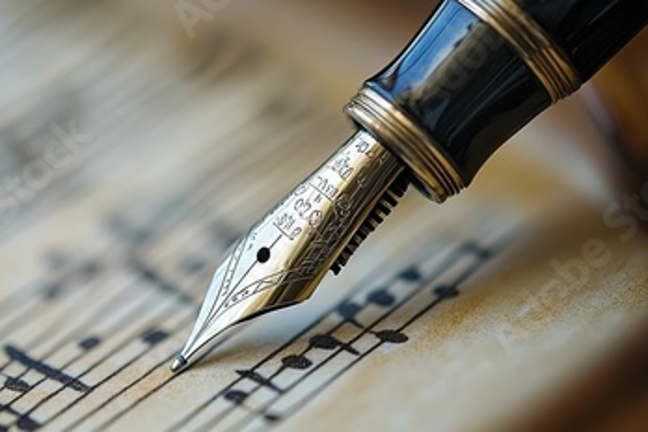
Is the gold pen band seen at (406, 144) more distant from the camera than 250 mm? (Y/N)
N
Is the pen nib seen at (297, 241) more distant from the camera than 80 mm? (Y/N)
Y
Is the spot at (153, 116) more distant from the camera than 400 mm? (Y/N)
N
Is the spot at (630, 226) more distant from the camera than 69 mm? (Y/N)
Y
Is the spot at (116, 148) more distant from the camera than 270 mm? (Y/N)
N
